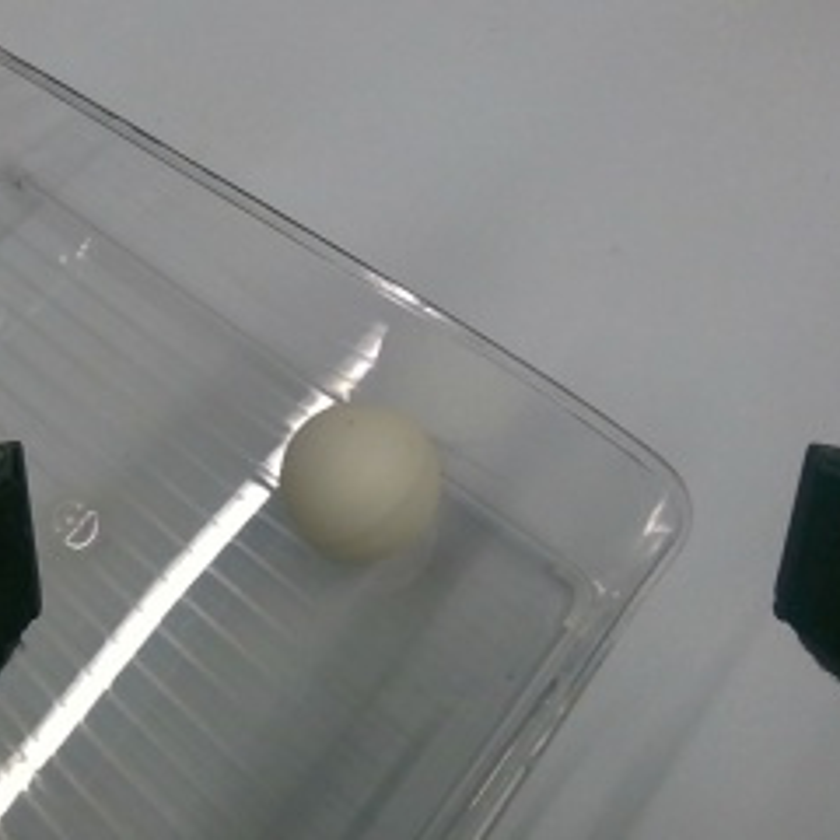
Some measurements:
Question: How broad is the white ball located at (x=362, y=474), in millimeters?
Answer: 38 millimeters

